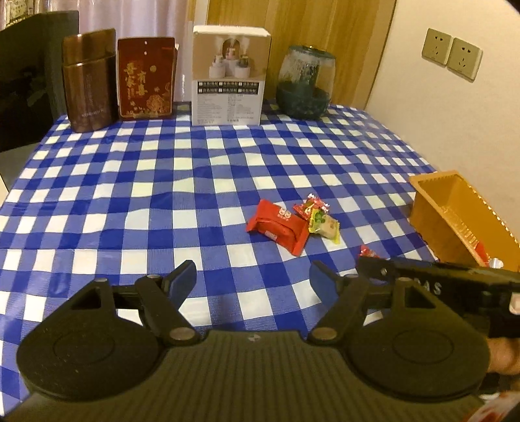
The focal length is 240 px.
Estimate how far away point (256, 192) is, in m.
0.317
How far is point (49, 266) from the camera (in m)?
0.181
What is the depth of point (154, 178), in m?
0.308
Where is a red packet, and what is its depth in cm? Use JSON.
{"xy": [271, 220], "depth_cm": 25.3}
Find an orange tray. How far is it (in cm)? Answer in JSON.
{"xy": [459, 216], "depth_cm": 34.1}
